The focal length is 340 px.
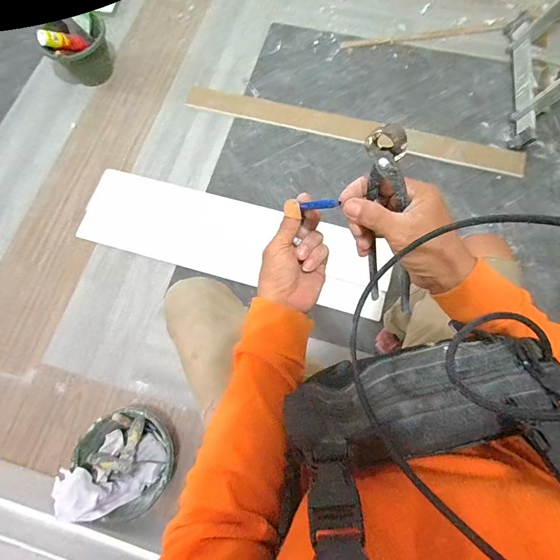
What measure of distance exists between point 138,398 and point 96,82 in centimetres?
122.5

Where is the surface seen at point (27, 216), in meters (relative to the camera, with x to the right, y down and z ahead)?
(-0.925, -0.234, 1.230)

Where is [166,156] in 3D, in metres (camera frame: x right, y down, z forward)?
(-0.433, -0.472, 1.281)

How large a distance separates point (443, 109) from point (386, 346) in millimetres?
943

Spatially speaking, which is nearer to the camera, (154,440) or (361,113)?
(154,440)

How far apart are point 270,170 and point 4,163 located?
3.346ft

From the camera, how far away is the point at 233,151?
1.25m

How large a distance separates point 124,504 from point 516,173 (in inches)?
61.02

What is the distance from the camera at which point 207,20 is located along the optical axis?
1.43 m

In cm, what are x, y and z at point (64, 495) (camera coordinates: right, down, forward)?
(-49.9, 50.1, 77.9)

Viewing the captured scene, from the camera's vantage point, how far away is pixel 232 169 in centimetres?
123.6

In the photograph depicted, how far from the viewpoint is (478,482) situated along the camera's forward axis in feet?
0.84

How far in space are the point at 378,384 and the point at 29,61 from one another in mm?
1884

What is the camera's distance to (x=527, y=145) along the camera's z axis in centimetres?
117.2

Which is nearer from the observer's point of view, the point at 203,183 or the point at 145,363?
the point at 145,363

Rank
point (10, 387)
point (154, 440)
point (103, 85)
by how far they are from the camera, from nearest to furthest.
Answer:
point (154, 440) < point (10, 387) < point (103, 85)

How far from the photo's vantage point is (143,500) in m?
0.82

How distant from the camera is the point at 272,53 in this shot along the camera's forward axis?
4.540 ft

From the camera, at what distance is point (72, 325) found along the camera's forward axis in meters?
1.10

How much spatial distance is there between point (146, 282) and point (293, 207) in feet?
2.85

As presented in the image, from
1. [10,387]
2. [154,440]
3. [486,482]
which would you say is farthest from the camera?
[10,387]

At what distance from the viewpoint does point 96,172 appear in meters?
1.26

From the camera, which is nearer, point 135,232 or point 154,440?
point 154,440
